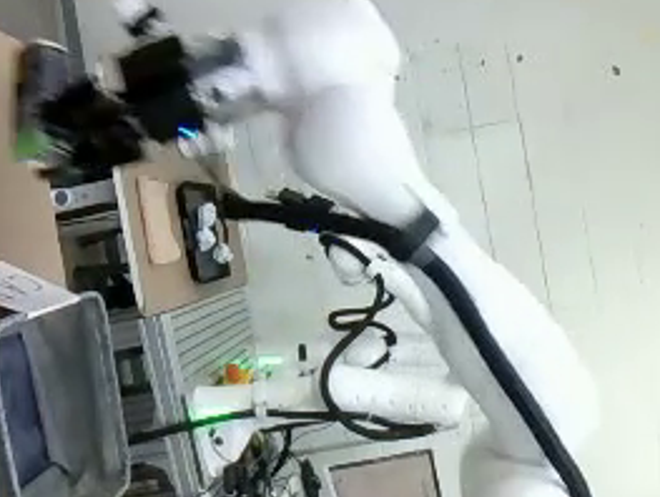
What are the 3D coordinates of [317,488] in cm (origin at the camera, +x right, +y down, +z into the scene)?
(-3.5, 68.2, 253.5)

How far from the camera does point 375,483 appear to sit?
233.9 centimetres

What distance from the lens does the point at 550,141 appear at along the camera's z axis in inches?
123.43

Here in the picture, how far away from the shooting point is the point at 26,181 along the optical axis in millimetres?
1055

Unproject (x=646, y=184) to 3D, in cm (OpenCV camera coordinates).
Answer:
(110.7, -23.8, 306.9)

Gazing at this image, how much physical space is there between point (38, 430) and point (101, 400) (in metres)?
0.077

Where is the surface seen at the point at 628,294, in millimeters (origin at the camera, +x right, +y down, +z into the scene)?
(1049, 151, 3084)

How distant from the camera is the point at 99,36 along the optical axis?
11.593ft

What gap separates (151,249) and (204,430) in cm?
43.5

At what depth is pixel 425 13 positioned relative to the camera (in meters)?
3.210

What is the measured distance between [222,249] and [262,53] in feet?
6.270

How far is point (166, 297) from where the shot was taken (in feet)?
6.950

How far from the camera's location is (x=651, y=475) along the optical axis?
3.068 m

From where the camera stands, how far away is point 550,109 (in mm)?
3135

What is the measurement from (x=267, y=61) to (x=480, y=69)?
255.8cm

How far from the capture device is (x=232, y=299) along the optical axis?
2.635 meters
